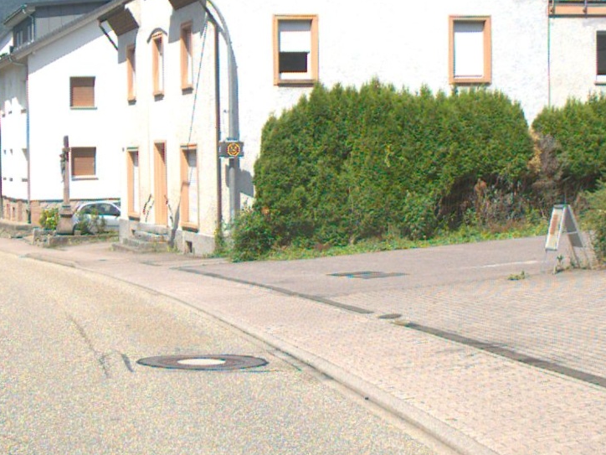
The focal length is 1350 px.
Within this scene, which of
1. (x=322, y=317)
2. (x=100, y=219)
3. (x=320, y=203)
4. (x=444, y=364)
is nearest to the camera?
(x=444, y=364)

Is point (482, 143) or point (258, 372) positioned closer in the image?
point (258, 372)

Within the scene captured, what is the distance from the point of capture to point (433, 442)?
8.77 meters

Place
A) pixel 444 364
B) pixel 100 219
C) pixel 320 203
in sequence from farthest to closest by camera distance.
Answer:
pixel 100 219 > pixel 320 203 > pixel 444 364

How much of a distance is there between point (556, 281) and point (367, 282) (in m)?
3.48

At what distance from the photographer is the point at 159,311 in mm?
18806

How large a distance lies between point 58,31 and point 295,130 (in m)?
29.5

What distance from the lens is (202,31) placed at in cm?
3565

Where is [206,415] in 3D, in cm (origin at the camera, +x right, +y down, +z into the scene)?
(-69, 128, 967)

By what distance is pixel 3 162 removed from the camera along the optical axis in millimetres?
67401

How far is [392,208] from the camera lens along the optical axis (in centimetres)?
3153

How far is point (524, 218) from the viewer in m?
33.0

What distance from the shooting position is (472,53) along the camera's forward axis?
37.7m

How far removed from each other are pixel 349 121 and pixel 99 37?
29837 mm

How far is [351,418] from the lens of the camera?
380 inches

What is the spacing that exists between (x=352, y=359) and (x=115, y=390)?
2.66 m

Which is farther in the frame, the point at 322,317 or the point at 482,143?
the point at 482,143

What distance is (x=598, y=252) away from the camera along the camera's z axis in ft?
67.5

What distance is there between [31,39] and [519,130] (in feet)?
112

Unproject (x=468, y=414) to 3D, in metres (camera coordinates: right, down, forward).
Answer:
(1.13, 1.23, 9.54)

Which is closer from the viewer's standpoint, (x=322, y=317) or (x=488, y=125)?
(x=322, y=317)

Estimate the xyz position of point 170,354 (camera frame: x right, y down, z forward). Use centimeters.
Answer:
(-133, 121, 1359)

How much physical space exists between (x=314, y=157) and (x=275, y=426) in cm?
2200
